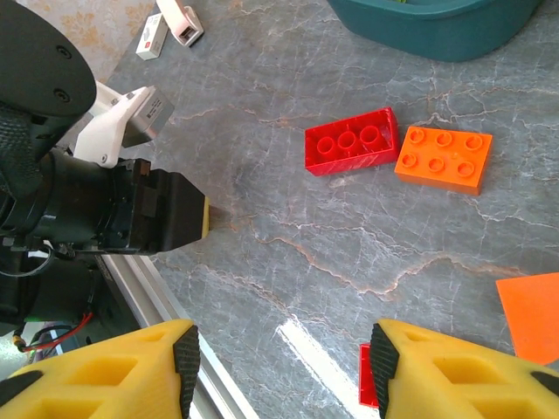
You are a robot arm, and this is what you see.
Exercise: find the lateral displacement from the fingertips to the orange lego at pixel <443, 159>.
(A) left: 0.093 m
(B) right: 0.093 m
(B)
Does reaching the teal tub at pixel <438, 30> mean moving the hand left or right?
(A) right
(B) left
(A)
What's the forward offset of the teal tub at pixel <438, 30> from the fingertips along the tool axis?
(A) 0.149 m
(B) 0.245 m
(A)
